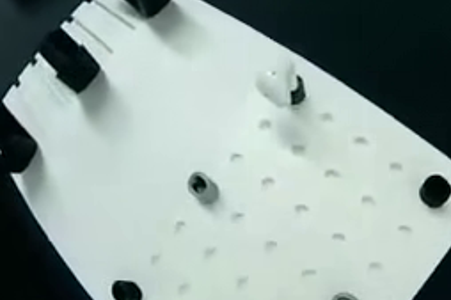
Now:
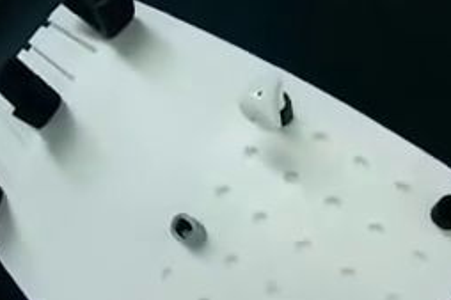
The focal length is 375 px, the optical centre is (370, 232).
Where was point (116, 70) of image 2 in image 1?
[152, 46]
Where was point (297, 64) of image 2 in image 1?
[313, 52]
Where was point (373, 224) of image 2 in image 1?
[366, 197]
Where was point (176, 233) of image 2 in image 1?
[192, 189]
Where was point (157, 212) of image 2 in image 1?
[177, 170]
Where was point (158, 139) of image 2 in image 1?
[185, 109]
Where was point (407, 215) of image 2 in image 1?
[398, 192]
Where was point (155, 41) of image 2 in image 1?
[189, 24]
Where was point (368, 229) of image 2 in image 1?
[361, 201]
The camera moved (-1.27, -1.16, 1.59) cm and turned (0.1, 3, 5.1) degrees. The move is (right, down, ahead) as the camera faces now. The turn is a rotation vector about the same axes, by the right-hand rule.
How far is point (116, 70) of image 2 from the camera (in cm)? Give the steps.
Match in image 1: (152, 46)
Lens distortion: too large to triangulate
Estimated depth ≈ 14.6 cm
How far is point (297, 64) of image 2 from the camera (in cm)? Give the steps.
Match in image 1: (313, 52)
Lens distortion: too large to triangulate
Estimated depth ≈ 16.2 cm
